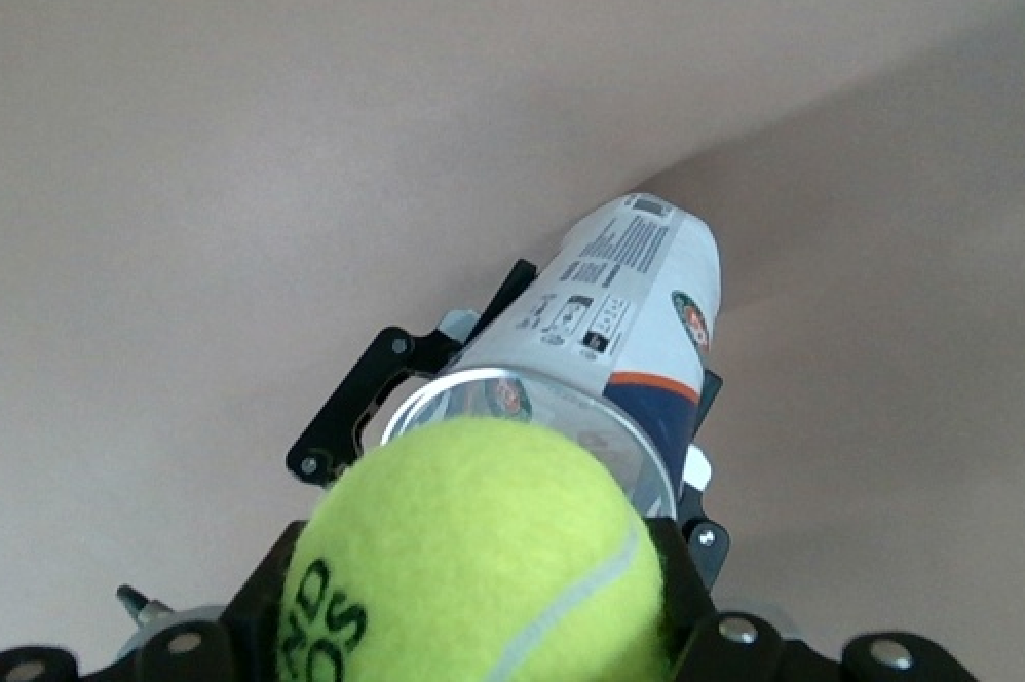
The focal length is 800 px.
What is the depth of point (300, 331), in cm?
42.1
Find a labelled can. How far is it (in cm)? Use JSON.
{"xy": [596, 358], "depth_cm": 17.1}
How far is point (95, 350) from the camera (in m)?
0.47
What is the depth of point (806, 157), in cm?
33.3
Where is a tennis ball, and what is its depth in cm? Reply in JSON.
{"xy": [473, 586], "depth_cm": 10.0}
